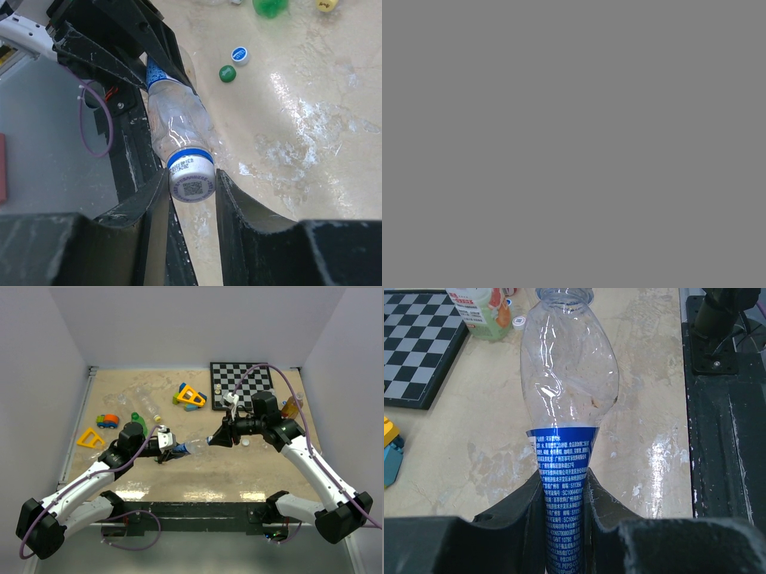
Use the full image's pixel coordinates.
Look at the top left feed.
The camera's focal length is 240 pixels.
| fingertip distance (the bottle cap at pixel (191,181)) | 1.4 centimetres |
